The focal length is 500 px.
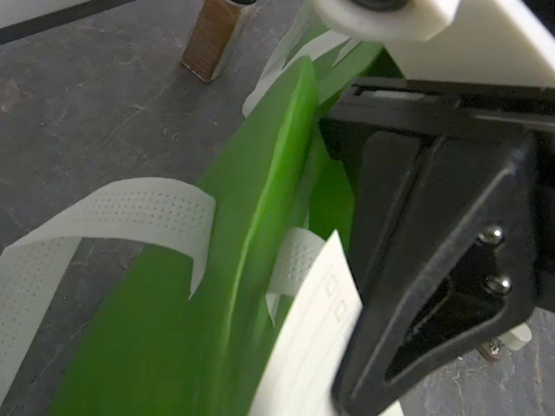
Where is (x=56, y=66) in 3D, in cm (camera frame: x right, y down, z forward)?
(-20.5, -12.2, 42.8)

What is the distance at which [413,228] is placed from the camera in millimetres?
147

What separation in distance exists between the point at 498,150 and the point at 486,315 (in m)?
0.053

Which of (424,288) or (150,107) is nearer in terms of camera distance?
(424,288)

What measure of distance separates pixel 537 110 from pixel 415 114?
1.32 inches

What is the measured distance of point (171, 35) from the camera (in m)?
0.523

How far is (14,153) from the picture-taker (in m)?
0.366

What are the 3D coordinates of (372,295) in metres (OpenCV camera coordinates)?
(0.025, 0.022, 0.144)

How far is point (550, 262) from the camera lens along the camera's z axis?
171 millimetres

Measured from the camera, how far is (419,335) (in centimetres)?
16.4

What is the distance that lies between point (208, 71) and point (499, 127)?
1.291ft

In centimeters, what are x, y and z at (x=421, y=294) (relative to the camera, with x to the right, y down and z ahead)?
(3.8, 2.1, 14.4)

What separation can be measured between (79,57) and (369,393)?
413 mm

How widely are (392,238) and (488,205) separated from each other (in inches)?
1.05

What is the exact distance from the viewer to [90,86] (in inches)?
17.18

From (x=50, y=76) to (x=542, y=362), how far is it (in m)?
0.533

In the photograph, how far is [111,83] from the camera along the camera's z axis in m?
0.449

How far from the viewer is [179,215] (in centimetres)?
16.3

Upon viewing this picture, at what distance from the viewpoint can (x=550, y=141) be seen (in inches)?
5.94
